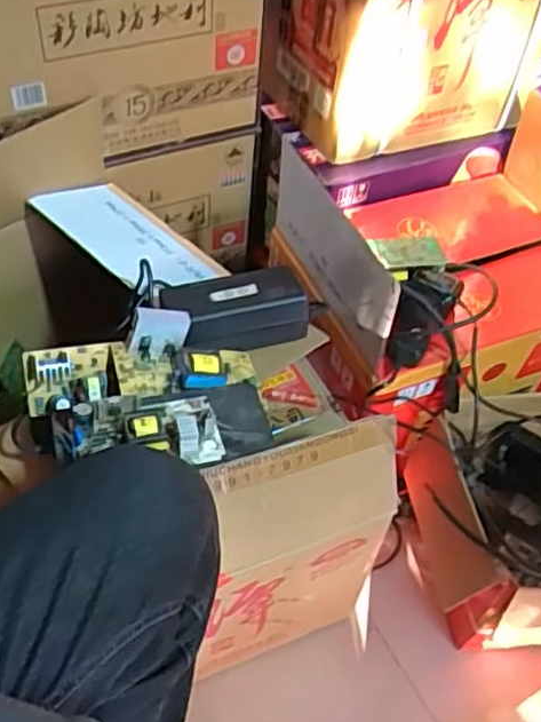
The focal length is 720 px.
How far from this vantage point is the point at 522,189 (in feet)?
3.469

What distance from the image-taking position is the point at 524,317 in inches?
35.41

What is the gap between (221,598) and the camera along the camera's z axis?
2.214ft

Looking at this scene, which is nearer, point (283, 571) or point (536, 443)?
point (283, 571)

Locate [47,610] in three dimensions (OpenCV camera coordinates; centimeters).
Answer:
(-13.5, 15.1, 42.5)

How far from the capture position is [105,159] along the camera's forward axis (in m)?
0.986

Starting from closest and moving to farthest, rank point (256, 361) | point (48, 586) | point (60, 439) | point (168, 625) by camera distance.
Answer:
point (48, 586) → point (168, 625) → point (60, 439) → point (256, 361)

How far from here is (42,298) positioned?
100.6 centimetres

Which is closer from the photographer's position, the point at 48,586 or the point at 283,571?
the point at 48,586

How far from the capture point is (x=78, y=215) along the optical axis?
0.914m

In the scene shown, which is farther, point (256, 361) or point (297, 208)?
point (297, 208)

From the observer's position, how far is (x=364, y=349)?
0.816m

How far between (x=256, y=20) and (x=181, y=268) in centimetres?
34.9

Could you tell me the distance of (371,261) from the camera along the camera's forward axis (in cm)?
77.3

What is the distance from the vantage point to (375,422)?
2.056 feet

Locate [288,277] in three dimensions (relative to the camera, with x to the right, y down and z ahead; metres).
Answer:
(0.019, -0.090, 0.782)

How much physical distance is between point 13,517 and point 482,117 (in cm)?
86.7

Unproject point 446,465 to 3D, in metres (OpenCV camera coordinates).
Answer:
(0.205, 0.122, 0.847)

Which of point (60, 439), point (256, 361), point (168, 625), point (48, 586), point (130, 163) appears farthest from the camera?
point (130, 163)

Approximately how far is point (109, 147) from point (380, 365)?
1.582ft

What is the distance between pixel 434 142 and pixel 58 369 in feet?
2.130

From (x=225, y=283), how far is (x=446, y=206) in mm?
477

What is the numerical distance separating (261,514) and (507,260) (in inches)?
22.10
